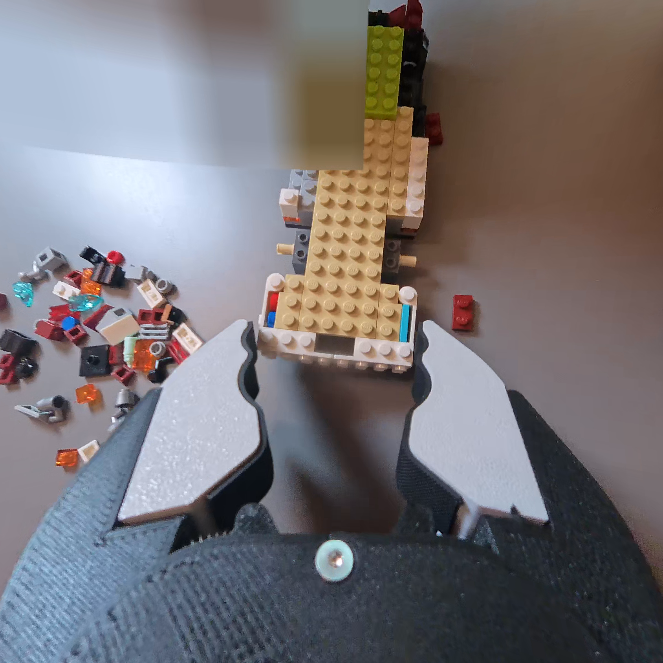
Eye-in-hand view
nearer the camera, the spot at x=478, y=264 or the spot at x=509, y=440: the spot at x=509, y=440
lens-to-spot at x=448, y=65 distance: 18.0 cm
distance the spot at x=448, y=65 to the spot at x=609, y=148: 9.4 cm
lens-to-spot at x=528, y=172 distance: 15.8 cm
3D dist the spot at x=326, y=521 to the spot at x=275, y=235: 14.3 cm
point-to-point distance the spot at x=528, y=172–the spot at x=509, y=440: 14.4 cm
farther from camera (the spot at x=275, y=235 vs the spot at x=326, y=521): the spot at x=275, y=235
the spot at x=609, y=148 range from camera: 15.4 cm
